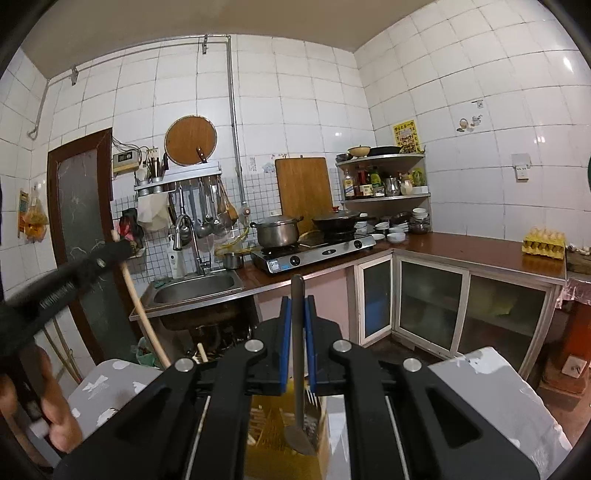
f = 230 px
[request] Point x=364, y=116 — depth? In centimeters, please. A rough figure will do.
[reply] 191 cm
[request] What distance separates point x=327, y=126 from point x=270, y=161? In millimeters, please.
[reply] 628 mm
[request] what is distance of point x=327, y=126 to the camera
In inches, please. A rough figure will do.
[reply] 69 in
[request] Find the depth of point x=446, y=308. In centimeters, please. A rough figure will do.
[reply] 107 cm
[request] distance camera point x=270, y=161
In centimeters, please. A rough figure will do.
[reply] 158 cm
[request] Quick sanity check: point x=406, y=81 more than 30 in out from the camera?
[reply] Yes
